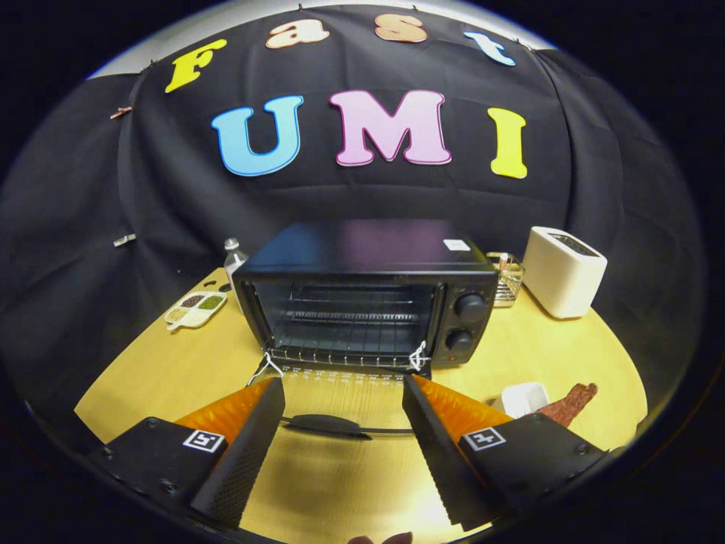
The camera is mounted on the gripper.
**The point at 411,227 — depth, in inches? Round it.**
Roughly 16 inches from the viewpoint.

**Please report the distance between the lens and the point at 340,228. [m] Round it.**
Estimated at 0.41 metres.

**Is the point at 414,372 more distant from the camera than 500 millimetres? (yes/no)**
No

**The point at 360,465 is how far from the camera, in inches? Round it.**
I'd estimate 8 inches.

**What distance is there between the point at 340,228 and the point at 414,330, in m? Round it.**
About 0.23 metres apart.

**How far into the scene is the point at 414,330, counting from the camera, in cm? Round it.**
Roughly 38 centimetres.

